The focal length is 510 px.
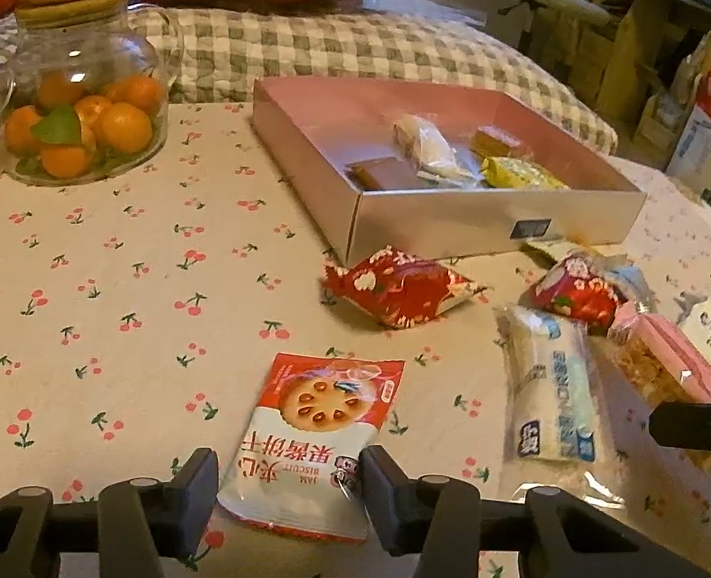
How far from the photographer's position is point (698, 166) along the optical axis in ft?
4.965

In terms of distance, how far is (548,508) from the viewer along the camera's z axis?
0.281 ft

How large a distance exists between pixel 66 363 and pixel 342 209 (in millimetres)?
155

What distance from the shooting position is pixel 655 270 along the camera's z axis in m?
0.349

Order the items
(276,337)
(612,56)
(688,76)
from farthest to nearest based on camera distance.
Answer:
(612,56) → (688,76) → (276,337)

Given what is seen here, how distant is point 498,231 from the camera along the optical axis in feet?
0.987

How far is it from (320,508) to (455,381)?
10.5 centimetres

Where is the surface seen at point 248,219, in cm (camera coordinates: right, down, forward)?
(-6.4, -4.3, 30.2)

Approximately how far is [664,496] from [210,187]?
0.319 m

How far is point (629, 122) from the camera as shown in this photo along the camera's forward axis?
7.035ft

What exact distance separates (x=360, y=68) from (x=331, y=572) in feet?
1.443

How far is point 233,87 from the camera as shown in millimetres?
435

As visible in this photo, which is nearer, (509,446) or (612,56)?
(509,446)

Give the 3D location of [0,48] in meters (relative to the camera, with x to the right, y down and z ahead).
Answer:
(-0.348, -0.260, 0.385)

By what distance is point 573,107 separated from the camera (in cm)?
54.3

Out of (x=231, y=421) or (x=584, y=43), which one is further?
(x=584, y=43)

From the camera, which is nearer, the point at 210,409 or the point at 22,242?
the point at 210,409

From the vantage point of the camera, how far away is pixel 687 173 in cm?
156.9

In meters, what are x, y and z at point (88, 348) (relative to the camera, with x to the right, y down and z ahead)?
(-0.118, 0.025, 0.204)

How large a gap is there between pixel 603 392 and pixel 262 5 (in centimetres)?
47.9

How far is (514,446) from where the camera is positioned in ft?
0.664

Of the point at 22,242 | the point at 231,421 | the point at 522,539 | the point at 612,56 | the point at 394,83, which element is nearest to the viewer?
the point at 522,539

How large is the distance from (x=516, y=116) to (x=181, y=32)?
0.325 m
